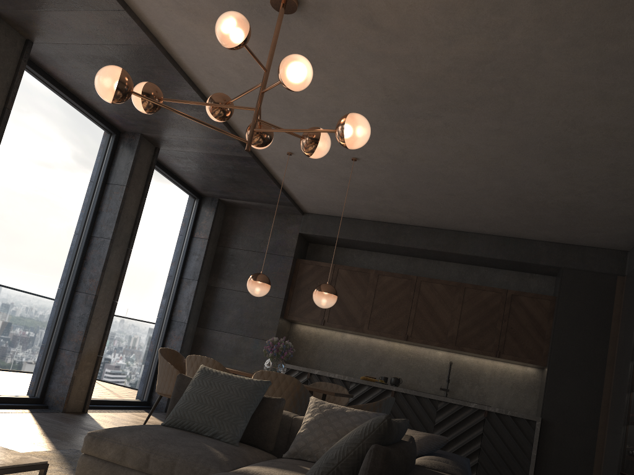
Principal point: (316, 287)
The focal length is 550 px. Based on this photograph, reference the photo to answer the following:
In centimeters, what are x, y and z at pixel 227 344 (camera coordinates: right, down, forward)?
(-123, 79, 752)

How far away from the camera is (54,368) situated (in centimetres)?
553

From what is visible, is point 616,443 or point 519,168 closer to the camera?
point 519,168

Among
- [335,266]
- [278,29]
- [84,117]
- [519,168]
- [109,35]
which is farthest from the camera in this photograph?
[335,266]

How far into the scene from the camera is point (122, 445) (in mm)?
2842

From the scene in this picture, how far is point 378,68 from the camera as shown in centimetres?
386

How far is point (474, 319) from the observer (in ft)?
22.5

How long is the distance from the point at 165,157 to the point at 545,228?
14.8 ft

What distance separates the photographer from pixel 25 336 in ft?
17.1

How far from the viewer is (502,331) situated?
672cm

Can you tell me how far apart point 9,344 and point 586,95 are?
204 inches

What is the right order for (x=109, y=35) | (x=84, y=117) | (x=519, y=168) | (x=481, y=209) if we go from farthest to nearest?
(x=481, y=209) > (x=84, y=117) > (x=519, y=168) > (x=109, y=35)

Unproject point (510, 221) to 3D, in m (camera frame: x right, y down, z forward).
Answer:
(2.22, -0.76, 6.26)

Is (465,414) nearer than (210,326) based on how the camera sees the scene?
Yes

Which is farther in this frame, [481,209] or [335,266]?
[335,266]

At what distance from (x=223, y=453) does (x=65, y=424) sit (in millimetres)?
2581

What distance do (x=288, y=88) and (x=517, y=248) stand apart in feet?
15.3

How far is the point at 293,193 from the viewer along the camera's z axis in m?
6.93

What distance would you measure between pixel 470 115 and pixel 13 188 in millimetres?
3932

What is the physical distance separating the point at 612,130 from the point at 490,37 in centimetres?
136

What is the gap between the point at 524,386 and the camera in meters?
6.85

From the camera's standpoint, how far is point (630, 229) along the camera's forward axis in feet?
18.9

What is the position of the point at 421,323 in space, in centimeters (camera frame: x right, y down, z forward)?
(134, 46, 701)
